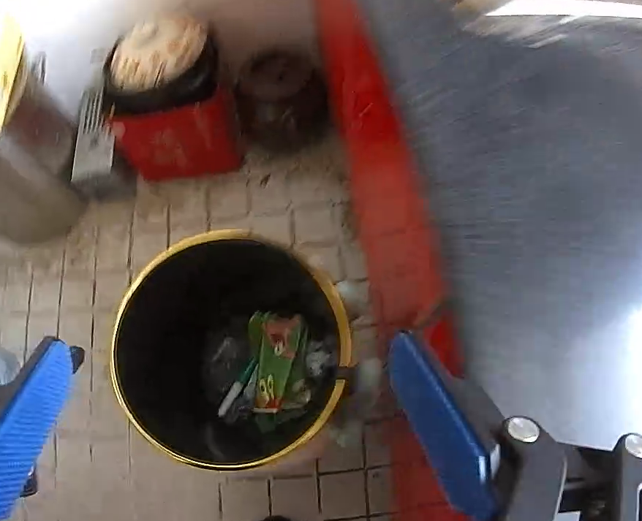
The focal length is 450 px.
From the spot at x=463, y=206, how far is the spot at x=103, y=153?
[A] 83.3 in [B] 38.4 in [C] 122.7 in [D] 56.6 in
[B] 38.4 in
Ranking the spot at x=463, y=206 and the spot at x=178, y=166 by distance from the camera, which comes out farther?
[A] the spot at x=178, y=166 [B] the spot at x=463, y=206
[A] the spot at x=178, y=166
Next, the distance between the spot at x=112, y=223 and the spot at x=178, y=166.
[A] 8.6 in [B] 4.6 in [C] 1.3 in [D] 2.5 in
[A] 8.6 in
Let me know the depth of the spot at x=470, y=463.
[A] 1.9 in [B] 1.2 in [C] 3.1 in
[C] 3.1 in
